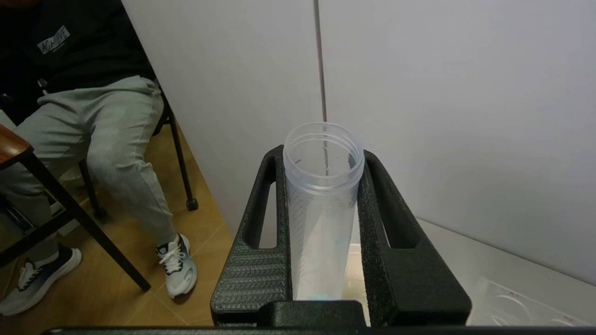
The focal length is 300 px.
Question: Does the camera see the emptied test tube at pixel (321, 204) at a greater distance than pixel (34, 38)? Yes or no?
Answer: no

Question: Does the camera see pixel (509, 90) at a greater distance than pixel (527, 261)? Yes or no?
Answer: no

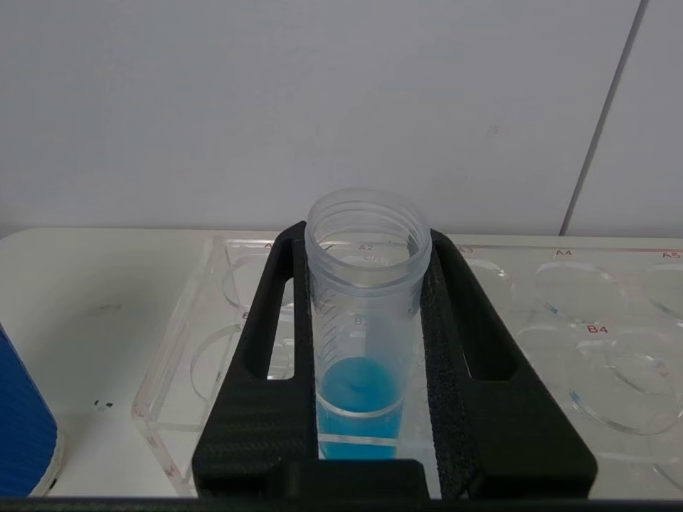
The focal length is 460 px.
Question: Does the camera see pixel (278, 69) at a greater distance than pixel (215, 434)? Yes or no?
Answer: yes

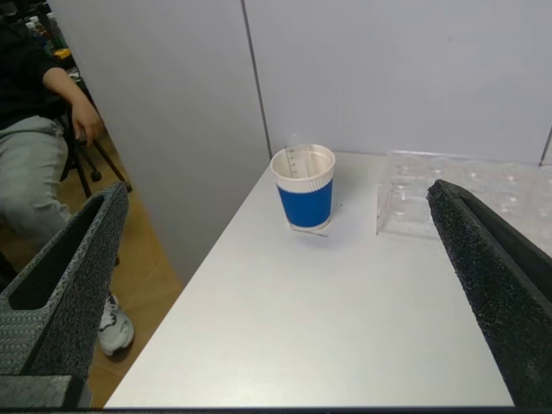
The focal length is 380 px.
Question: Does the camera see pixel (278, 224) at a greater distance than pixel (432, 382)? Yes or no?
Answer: yes

